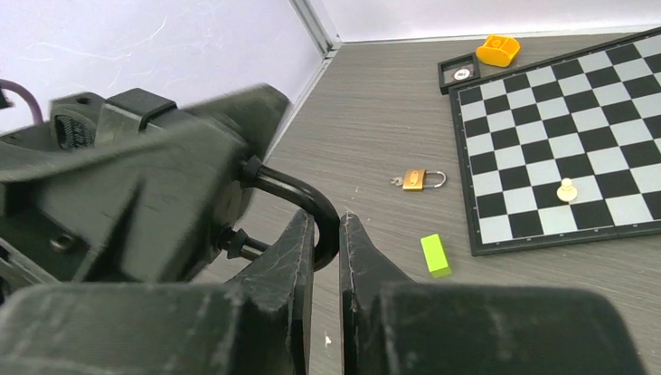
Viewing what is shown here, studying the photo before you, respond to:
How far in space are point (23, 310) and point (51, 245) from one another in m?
0.124

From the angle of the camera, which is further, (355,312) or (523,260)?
(523,260)

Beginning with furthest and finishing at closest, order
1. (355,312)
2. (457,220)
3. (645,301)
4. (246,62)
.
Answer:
(246,62) → (457,220) → (645,301) → (355,312)

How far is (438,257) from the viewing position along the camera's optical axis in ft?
1.652

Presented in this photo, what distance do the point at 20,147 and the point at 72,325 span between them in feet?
0.528

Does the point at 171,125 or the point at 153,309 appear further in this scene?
the point at 171,125

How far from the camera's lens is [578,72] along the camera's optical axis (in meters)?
0.568

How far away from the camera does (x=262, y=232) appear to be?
70.1 cm

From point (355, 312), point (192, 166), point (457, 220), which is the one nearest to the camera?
point (355, 312)

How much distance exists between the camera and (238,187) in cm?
13.8

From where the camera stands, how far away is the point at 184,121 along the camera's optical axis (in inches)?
5.07

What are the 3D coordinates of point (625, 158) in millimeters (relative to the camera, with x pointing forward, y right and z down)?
(469, 360, -35)

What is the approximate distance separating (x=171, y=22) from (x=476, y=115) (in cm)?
54.8

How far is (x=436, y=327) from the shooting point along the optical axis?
0.108ft

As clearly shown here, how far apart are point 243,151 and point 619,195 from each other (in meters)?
0.488

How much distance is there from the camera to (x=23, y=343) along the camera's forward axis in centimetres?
3.2

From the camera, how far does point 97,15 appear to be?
59.4cm

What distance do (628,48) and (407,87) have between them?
0.343m

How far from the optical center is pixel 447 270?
499mm

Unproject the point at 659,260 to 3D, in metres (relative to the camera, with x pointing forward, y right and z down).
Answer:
(0.415, 0.353, 0.078)

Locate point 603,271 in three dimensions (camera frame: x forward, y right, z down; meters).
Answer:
(0.432, 0.305, 0.093)

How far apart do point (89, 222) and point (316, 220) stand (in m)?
0.081

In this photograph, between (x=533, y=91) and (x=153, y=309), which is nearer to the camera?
(x=153, y=309)
